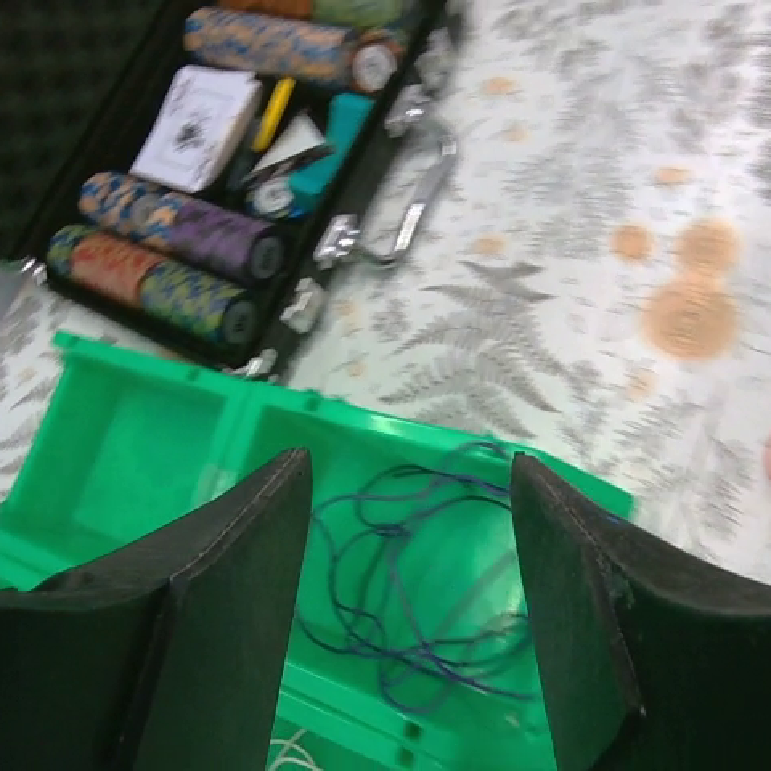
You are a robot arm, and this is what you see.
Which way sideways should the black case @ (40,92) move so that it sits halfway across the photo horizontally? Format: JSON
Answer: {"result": "right"}
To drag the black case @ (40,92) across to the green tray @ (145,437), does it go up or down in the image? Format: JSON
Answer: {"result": "down"}
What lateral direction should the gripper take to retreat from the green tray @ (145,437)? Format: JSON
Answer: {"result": "right"}
